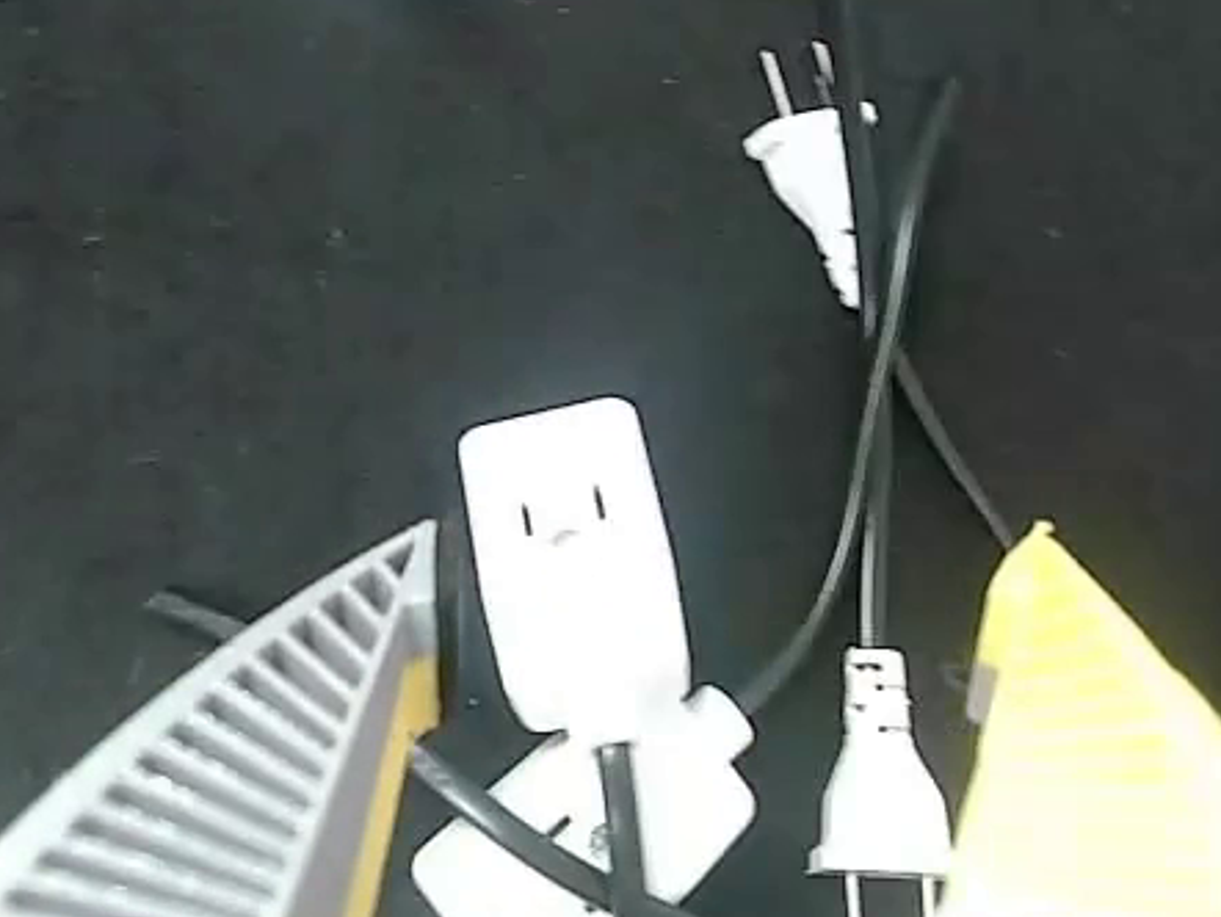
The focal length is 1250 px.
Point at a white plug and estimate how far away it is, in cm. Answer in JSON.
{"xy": [888, 829], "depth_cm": 20.9}
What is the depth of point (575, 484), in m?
0.201
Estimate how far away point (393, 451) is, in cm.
22.2
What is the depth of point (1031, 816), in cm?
8.8
